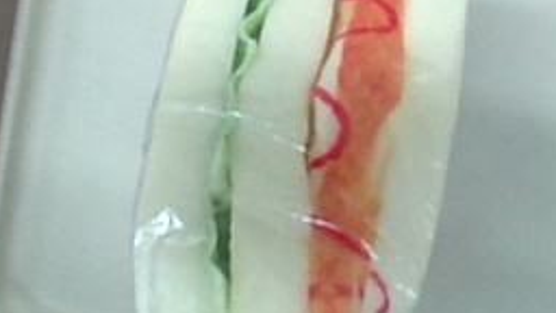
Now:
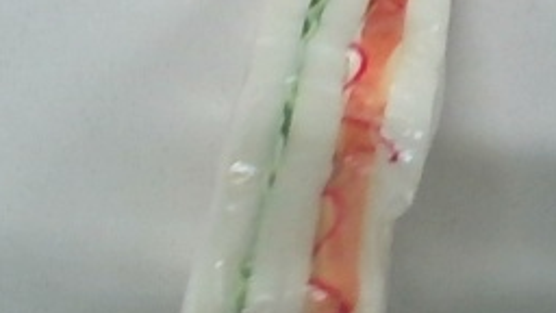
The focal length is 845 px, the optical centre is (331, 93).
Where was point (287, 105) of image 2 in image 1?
moved
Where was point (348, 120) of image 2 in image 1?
moved
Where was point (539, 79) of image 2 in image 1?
out of view
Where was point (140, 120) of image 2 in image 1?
hidden
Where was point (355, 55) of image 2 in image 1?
moved
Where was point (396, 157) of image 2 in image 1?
moved
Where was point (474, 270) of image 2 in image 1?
out of view
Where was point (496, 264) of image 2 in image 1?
out of view
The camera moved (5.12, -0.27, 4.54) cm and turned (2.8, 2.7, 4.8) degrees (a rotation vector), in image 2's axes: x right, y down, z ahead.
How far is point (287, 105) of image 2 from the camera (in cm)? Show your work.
In image 1: it moved, so can't triangulate
Depth by eye ≈ 21.1 cm
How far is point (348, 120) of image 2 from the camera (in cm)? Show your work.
In image 1: it moved, so can't triangulate
Depth by eye ≈ 20.9 cm
